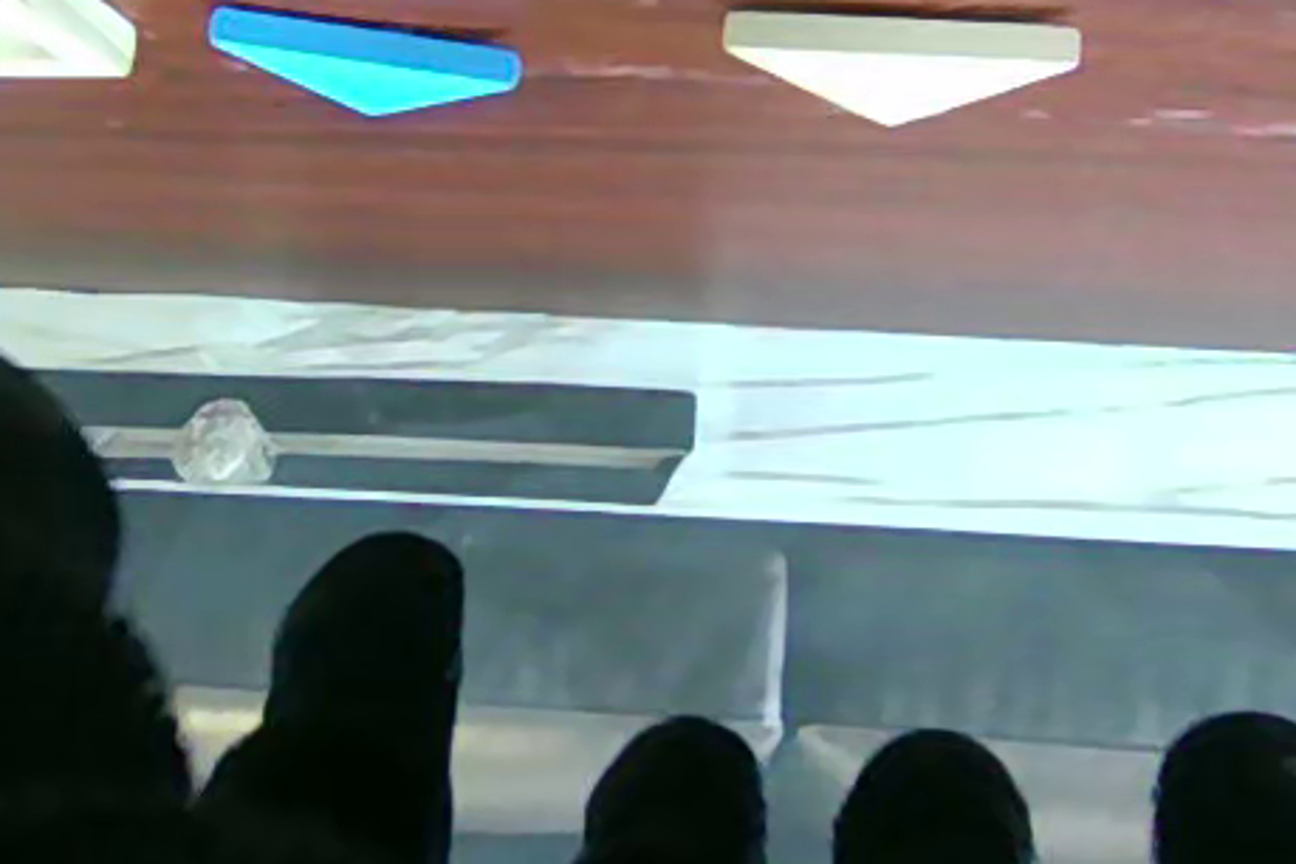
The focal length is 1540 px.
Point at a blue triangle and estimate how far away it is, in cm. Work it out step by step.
Location: (379, 69)
Endpoints: (215, 47), (505, 89)
Span in pixels = sqrt((505 - 215)**2 + (89 - 47)**2) = 293 px
Real span ~ 6.2 cm
Depth = focal length * real span / span in pixels = 1540 * 6.2 / 293 = 32.6 cm
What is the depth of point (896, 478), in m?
0.616
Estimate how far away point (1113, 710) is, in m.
0.598
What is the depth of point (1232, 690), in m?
0.591
